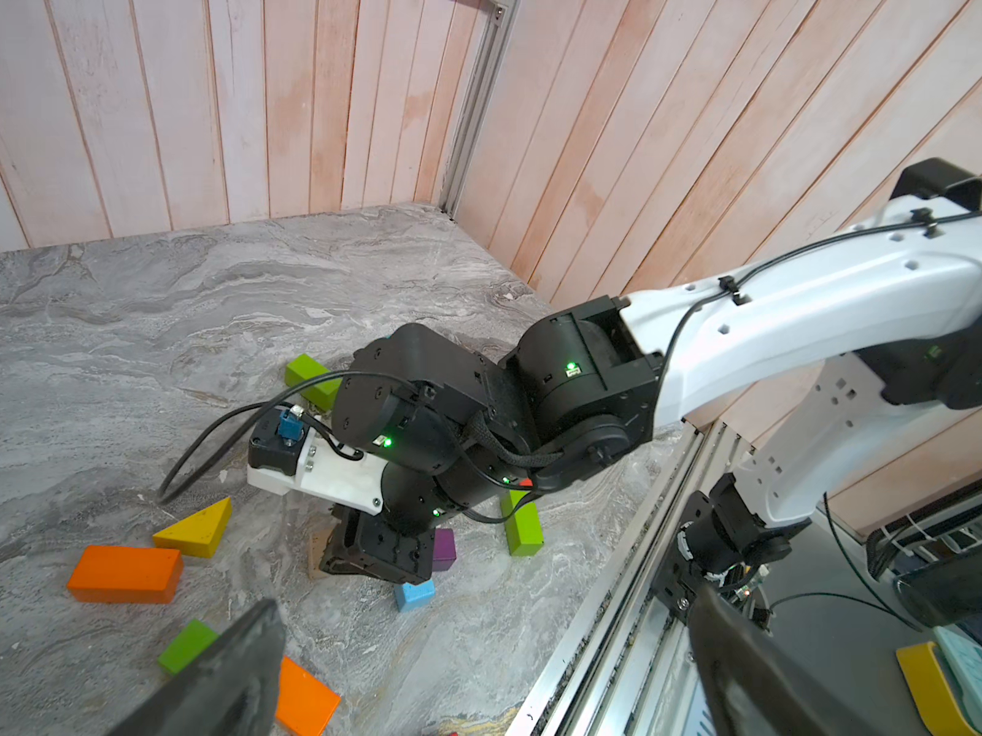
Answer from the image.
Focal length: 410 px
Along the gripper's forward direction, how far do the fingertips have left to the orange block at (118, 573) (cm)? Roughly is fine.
14 cm or so.
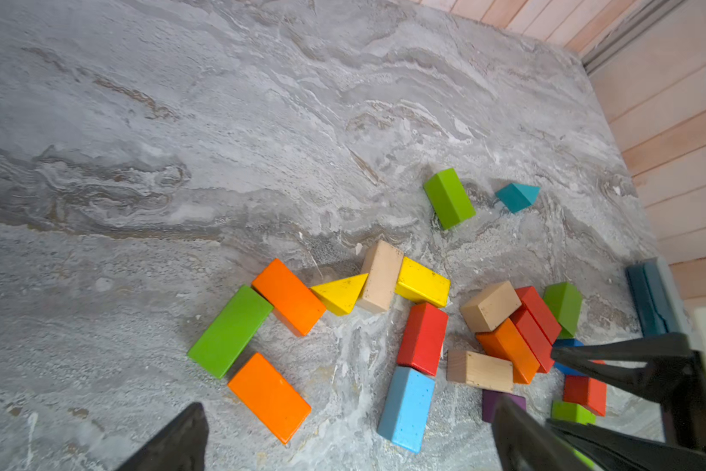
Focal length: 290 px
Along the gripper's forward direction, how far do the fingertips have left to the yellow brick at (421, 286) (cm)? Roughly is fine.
17 cm or so.
